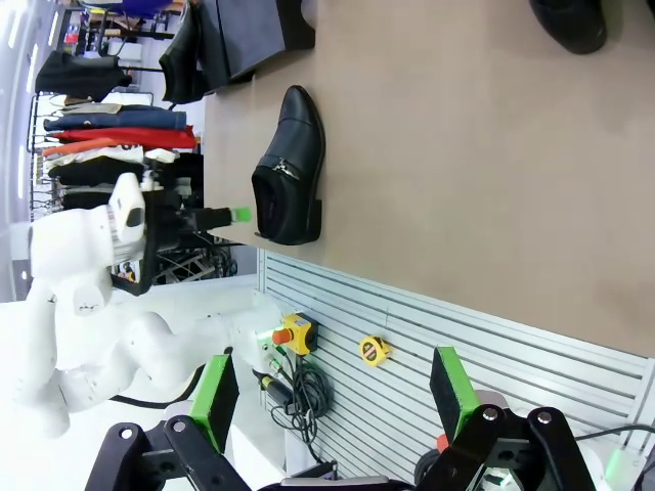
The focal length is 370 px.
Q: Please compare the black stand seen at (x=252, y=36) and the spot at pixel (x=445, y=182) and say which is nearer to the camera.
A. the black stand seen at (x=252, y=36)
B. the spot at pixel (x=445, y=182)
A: B. the spot at pixel (x=445, y=182)
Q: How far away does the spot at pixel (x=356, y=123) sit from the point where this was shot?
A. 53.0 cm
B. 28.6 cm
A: A. 53.0 cm
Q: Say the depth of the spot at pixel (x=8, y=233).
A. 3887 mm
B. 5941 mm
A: A. 3887 mm
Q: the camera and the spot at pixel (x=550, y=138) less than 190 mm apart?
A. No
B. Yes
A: A. No
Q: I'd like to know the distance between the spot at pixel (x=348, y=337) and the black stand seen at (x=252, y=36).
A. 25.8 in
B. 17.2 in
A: A. 25.8 in
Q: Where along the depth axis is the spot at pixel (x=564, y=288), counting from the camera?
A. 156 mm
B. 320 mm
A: B. 320 mm
